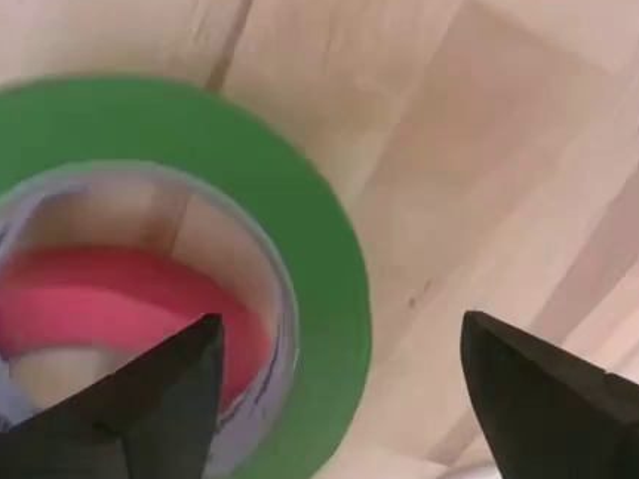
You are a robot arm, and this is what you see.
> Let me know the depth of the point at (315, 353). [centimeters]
Around 11.4 centimeters.
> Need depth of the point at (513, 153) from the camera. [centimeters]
Approximately 13.7 centimeters.
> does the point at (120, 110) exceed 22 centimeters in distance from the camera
No.
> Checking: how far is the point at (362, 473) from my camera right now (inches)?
I'd say 7.7 inches.
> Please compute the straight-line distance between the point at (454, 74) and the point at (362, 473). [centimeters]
Looks like 15.6 centimeters.
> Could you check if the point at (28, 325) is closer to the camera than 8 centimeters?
No.
